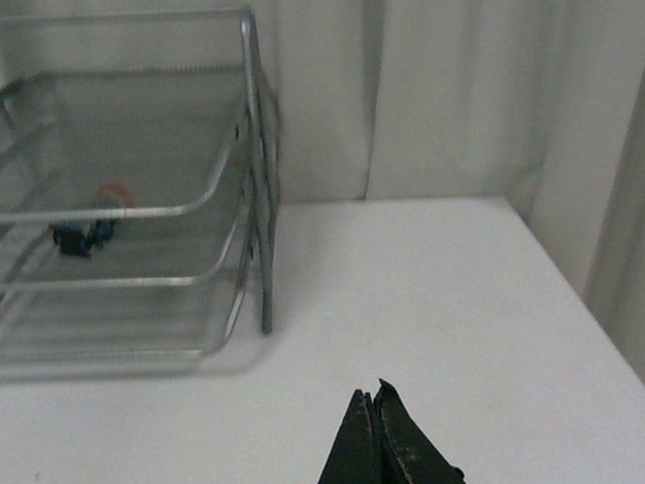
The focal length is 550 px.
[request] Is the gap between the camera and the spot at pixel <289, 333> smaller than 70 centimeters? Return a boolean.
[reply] true
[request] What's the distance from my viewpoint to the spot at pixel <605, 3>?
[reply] 60.4 centimeters
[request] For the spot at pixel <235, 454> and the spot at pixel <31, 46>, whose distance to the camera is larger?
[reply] the spot at pixel <31, 46>
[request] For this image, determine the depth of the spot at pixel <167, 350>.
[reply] 49.4 centimeters
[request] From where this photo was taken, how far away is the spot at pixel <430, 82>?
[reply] 66.5 centimeters
